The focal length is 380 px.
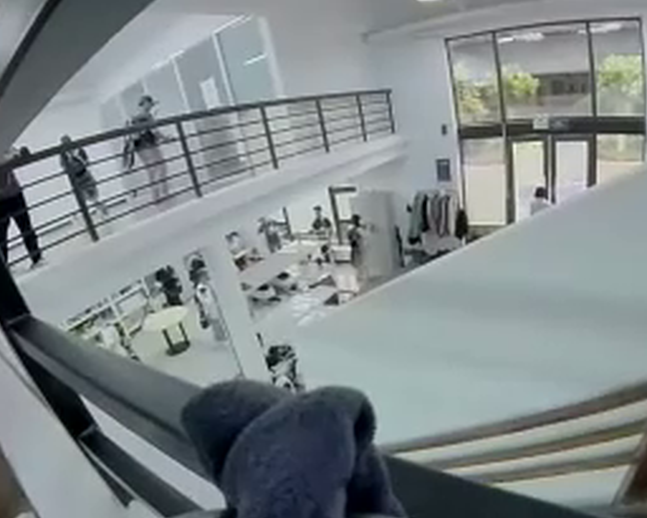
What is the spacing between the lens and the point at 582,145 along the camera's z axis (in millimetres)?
5895

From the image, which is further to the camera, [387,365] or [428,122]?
[428,122]

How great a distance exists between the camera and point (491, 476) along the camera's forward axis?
1.83 metres

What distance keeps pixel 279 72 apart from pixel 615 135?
17.799 ft

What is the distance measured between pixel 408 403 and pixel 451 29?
644.1 centimetres

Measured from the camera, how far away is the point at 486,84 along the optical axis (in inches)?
250.97

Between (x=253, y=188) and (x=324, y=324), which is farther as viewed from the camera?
(x=253, y=188)

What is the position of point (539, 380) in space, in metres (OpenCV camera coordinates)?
(0.983, 0.516, 1.537)

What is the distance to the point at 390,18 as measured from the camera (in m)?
6.27

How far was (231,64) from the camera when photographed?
518.9 centimetres

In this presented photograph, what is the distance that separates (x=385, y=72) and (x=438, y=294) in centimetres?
639.3

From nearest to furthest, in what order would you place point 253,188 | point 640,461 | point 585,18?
point 640,461 < point 253,188 < point 585,18

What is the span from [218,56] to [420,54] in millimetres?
3547

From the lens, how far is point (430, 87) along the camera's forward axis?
6705mm

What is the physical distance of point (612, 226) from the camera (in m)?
1.20

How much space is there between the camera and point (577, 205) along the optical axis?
1262mm

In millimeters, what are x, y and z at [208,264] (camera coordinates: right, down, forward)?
(-1204, 33, 3902)

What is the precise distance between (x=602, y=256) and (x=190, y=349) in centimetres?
652.1

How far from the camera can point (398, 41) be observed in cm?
660.7

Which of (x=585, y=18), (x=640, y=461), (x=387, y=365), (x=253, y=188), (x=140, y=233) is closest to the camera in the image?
(x=640, y=461)

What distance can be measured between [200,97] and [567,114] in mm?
5950

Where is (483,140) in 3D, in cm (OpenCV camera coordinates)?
(292.0, -222.4, 676.1)

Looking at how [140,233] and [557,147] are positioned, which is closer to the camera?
[140,233]
